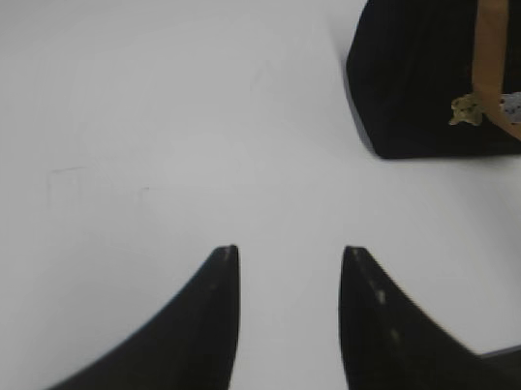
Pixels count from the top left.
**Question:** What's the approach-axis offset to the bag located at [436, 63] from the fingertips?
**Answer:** Approx. 21.7 cm.

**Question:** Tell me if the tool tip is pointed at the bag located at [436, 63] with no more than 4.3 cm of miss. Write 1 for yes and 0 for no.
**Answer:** 0

